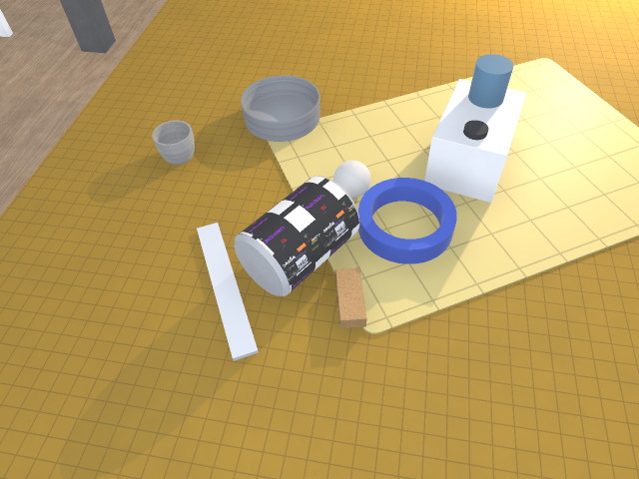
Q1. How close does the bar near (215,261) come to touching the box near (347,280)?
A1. roughly 3.1 inches

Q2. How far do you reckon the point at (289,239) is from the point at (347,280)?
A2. roughly 3.0 inches

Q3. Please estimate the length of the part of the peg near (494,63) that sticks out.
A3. roughly 1.7 inches

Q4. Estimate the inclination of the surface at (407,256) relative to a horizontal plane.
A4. roughly 90°

